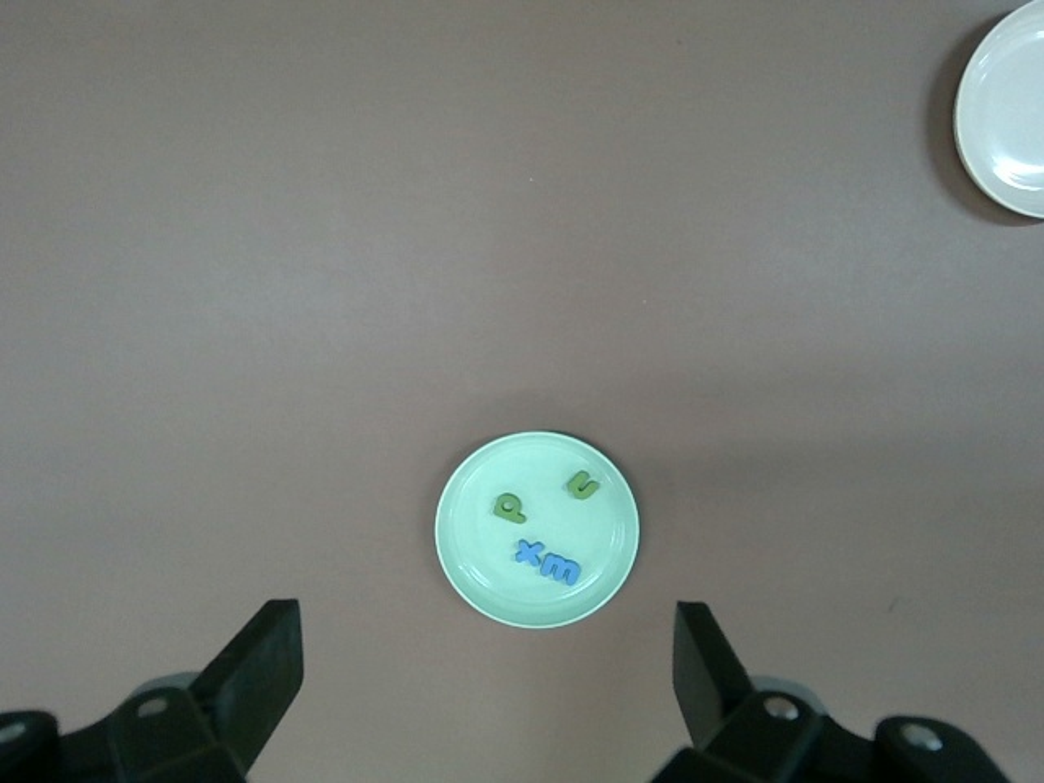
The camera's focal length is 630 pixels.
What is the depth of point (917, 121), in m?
0.60
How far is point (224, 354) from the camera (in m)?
0.62
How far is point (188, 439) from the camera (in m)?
0.64
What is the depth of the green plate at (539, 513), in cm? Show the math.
Real span: about 19.9 cm
Edge pixels: (436, 530), (638, 530)
Span in the image = 638 - 436 = 202 px
Distance from the camera = focal length * real span / span in the image = 630 * 19.9 / 202 = 62.1 cm
